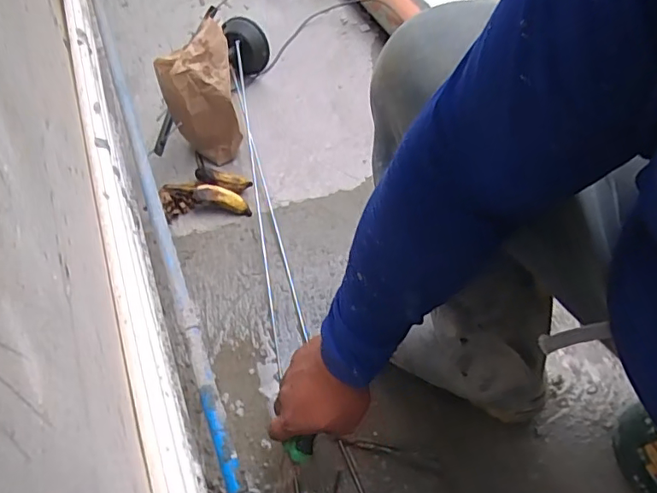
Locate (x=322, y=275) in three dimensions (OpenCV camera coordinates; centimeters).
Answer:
(-1.2, 4.6, 84.9)

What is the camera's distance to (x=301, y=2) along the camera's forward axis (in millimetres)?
1280

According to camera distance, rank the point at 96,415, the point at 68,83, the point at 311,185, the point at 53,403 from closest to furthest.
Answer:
the point at 53,403, the point at 96,415, the point at 68,83, the point at 311,185

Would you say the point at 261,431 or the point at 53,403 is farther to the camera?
the point at 261,431

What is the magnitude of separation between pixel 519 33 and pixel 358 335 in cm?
29.6

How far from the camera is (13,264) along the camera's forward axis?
20.9 cm

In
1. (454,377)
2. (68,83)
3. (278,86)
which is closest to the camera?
(68,83)

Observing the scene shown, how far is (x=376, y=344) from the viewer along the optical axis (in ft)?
1.591

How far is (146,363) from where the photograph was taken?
1.571ft

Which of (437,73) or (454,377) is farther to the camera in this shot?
(454,377)

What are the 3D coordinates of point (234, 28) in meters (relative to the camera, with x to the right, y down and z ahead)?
(-0.190, -0.437, 1.022)

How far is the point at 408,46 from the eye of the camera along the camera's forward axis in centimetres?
46.6

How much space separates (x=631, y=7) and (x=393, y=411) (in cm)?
59.9

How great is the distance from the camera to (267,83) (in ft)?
3.647

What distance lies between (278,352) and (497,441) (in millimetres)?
321

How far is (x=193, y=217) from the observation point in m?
0.883

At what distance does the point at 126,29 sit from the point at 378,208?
986 millimetres

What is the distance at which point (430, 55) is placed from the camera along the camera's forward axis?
45.7 centimetres

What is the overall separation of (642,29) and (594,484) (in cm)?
66.2

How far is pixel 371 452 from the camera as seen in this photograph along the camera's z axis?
69.5 centimetres

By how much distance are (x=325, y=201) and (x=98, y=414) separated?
65.9cm

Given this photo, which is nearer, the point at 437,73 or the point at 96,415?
the point at 96,415

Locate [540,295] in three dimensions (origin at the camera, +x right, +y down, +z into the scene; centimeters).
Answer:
(23.9, 5.4, 61.1)
